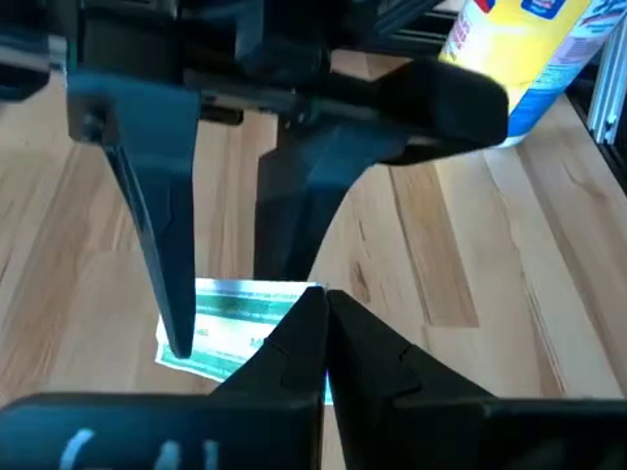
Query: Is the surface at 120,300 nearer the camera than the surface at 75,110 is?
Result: No.
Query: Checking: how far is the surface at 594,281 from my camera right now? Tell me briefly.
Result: The depth is 33.5 cm.
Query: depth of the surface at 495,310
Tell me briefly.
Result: 30.4 cm.
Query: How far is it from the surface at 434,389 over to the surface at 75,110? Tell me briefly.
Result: Around 10.7 cm.
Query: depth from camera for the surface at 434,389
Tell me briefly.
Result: 6.1 cm.
